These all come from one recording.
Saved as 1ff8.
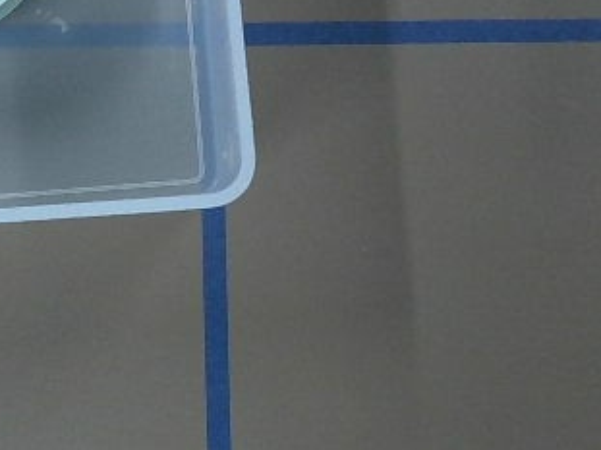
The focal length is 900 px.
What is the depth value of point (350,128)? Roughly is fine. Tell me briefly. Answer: 389 mm, roughly.
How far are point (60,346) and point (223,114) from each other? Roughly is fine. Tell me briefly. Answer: ~122 mm
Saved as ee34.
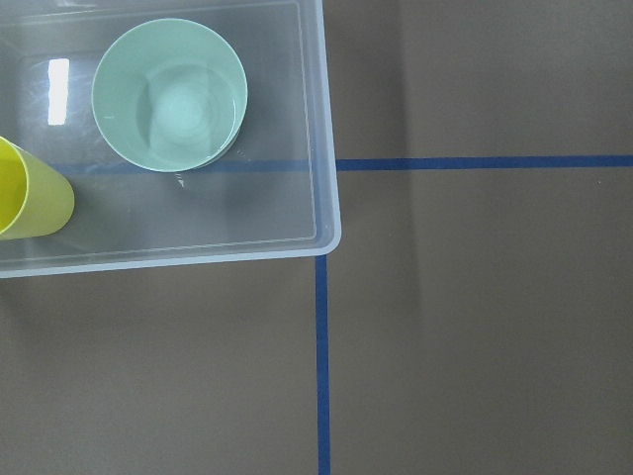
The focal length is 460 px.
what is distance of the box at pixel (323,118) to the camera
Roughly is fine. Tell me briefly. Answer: Somewhere near 319 mm.
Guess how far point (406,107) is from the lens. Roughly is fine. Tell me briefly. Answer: Somewhere near 402 mm.
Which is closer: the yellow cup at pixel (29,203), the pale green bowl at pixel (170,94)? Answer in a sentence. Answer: The closer one is the yellow cup.
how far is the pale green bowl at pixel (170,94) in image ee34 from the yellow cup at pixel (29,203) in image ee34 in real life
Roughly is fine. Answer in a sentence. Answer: My estimate is 147 mm.
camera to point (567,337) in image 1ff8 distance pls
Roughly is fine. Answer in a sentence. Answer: It's roughly 395 mm from the lens.
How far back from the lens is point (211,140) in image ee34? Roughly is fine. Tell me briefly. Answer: Close to 399 mm.
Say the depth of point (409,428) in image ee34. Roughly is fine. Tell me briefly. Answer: Around 386 mm.
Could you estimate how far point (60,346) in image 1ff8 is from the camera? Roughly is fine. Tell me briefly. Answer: Close to 371 mm.
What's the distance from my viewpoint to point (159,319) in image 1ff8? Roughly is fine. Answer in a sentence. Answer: The camera is 376 mm from point (159,319) in image 1ff8.
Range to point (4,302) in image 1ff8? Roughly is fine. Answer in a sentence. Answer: Its depth is about 369 mm.
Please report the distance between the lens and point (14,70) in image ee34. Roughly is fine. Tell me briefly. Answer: Approximately 403 mm.
